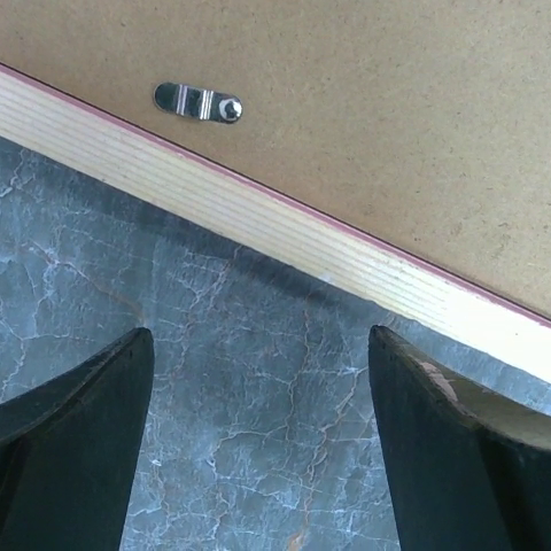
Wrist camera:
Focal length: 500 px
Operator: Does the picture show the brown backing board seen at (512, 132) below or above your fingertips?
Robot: above
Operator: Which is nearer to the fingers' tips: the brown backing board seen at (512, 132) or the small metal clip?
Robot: small metal clip
